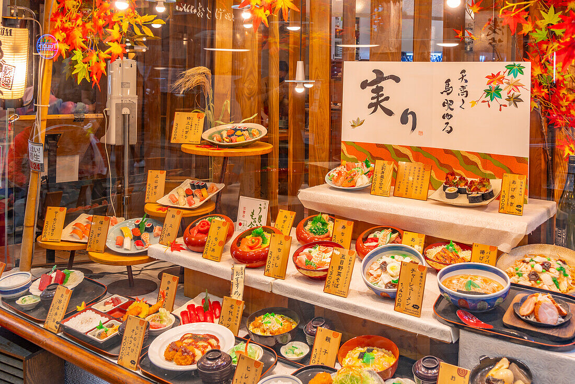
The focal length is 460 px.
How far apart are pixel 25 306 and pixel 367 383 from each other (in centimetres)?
217

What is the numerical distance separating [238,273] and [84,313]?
3.26 feet

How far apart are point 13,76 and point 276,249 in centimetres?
229

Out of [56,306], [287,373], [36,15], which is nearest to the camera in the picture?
[287,373]

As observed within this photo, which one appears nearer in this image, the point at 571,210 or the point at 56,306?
the point at 571,210

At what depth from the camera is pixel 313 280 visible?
2266 millimetres

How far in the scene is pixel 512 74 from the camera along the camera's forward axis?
2.21 m

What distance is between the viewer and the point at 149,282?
125 inches

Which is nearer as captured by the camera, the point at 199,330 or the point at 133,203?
the point at 199,330

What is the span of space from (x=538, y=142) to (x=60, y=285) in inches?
106

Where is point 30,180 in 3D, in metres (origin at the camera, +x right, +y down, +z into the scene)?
(-1.83, -0.08, 3.27)

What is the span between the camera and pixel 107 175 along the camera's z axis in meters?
3.46

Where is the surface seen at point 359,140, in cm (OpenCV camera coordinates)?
(43, -31, 273)

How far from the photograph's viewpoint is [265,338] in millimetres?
2229

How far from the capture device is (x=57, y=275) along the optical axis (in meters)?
2.97

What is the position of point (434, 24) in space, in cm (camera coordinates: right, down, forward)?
(77, -88, 241)

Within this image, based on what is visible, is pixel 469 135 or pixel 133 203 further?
pixel 133 203

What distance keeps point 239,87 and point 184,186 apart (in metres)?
0.77

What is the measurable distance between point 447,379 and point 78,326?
1932mm

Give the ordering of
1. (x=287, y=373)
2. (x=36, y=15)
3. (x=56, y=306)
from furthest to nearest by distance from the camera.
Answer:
(x=36, y=15)
(x=56, y=306)
(x=287, y=373)

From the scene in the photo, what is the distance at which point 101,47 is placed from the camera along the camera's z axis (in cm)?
325

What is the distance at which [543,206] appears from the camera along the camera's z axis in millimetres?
2188

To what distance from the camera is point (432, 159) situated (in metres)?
2.51
